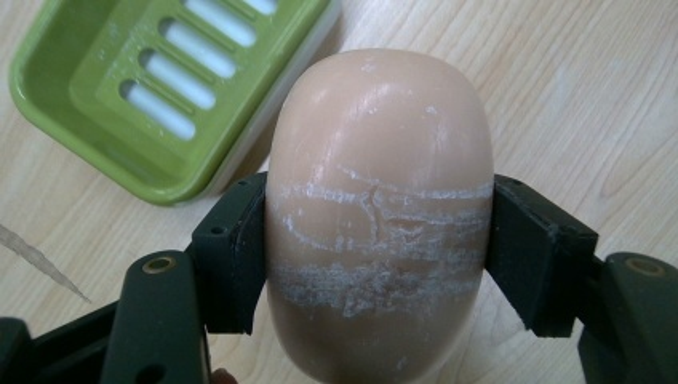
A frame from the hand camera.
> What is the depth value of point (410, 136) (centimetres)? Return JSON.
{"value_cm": 6.5}
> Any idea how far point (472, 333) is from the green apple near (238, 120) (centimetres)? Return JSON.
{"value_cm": null}
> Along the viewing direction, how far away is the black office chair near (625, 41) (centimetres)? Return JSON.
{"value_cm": null}
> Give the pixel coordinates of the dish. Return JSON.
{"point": [160, 88]}
